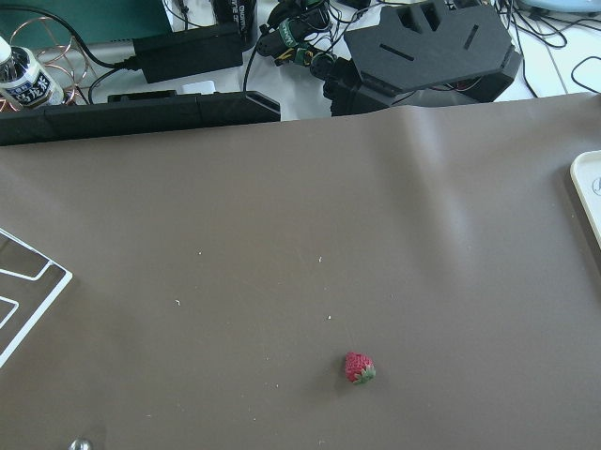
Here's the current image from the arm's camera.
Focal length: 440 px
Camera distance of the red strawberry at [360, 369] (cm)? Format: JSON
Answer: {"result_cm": 46.8}
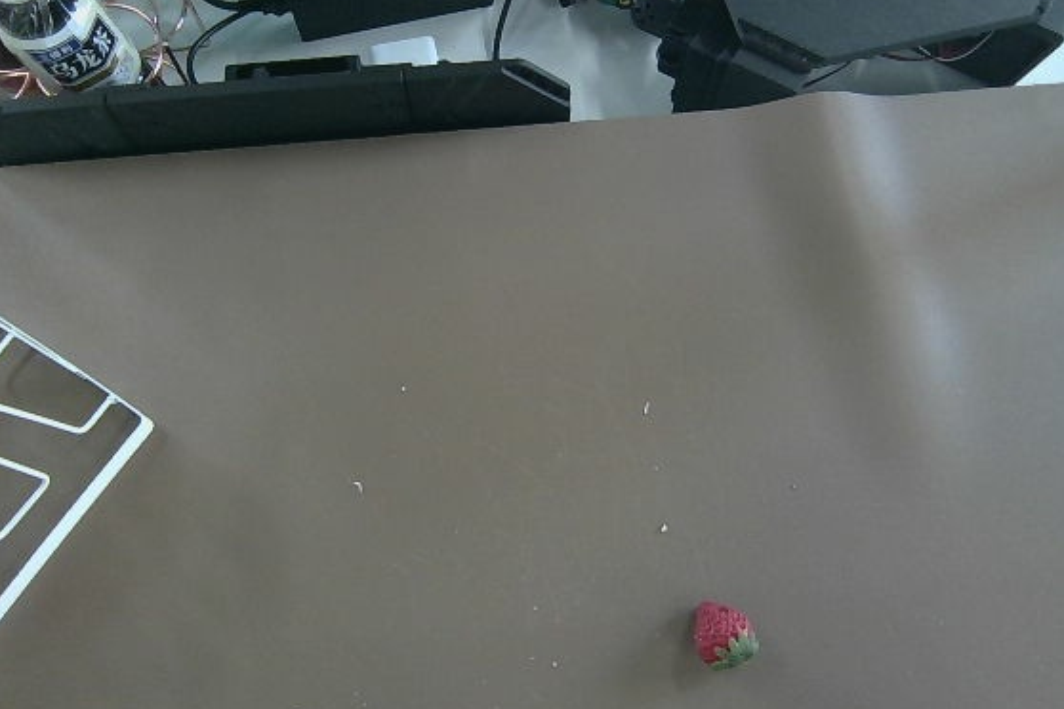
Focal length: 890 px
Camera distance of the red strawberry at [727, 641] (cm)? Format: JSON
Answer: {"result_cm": 46.2}
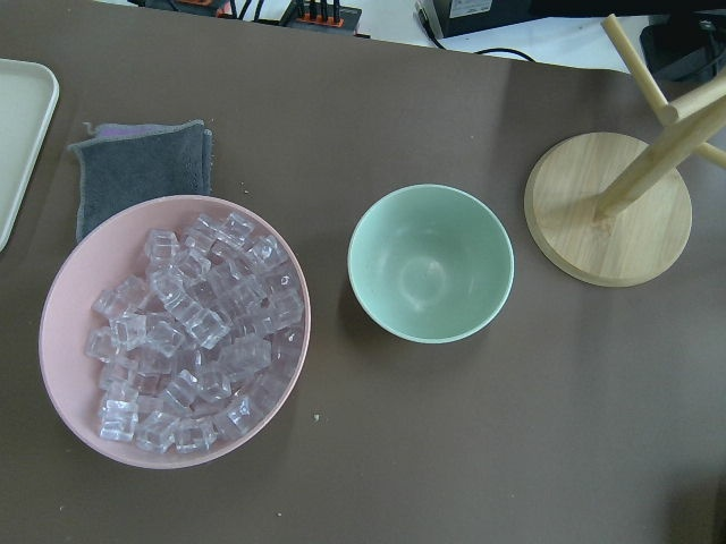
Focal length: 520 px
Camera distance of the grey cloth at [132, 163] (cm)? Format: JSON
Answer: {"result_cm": 51.2}
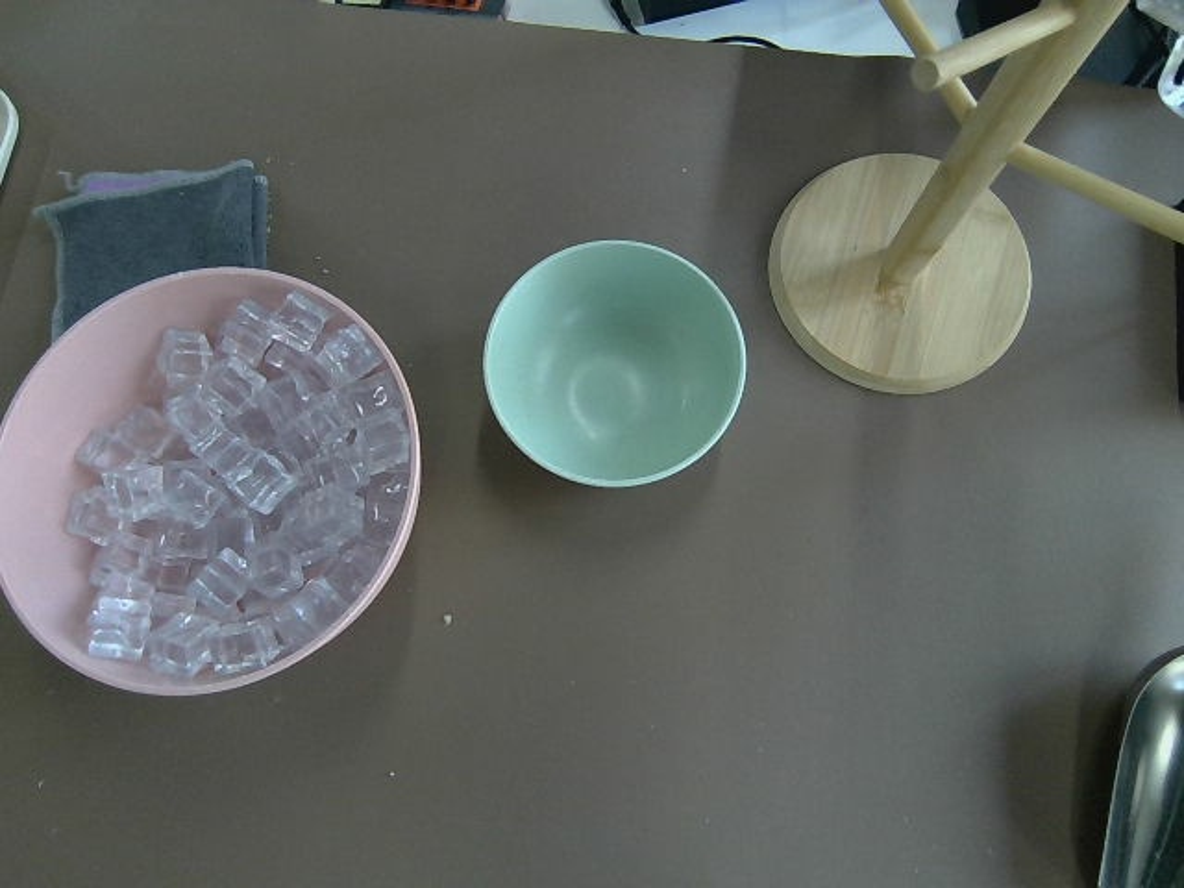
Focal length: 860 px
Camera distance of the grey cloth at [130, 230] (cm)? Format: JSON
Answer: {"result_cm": 51.8}
